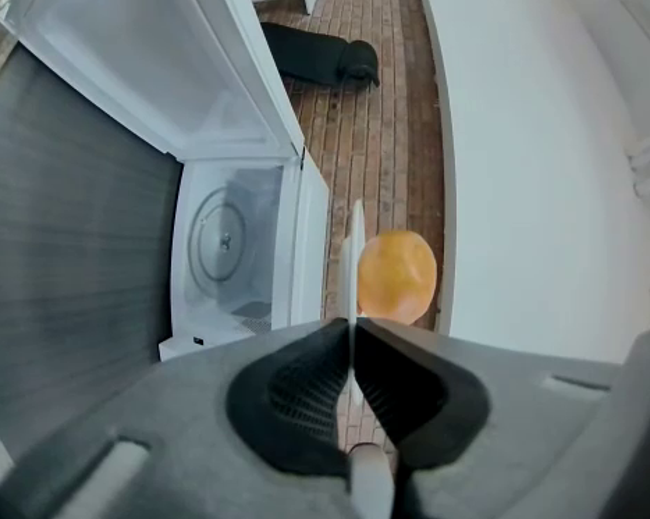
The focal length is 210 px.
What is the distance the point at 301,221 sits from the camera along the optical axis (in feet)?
1.07

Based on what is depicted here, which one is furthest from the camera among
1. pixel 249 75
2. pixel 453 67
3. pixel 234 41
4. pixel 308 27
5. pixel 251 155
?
pixel 308 27

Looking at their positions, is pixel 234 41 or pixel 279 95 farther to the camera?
pixel 279 95

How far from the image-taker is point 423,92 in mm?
684

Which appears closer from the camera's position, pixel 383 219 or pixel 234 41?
pixel 234 41

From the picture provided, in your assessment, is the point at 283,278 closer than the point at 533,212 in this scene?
Yes

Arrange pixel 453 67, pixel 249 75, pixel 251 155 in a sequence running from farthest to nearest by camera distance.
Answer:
pixel 453 67 > pixel 251 155 > pixel 249 75

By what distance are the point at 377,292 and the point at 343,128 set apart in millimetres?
829

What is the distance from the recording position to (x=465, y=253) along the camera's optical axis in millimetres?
601

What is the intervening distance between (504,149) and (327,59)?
0.80 meters

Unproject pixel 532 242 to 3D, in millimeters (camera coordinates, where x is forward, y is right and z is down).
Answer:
(557, 755, -26)

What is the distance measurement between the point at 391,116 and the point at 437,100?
9.71 inches

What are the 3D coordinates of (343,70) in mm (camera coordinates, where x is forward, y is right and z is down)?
(608, 51, -729)

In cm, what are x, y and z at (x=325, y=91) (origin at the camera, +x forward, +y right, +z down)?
(74.3, -1.9, -73.8)

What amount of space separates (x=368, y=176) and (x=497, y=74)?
0.78 m

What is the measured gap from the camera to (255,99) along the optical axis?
0.17 metres

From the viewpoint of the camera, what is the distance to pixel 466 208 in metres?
0.59

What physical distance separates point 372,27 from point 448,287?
1337 mm

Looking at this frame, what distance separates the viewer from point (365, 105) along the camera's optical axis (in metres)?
0.73

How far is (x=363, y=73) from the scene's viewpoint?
616 millimetres

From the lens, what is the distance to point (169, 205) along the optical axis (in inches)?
13.75

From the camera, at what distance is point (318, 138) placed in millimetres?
765

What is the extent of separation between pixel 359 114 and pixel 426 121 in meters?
0.29
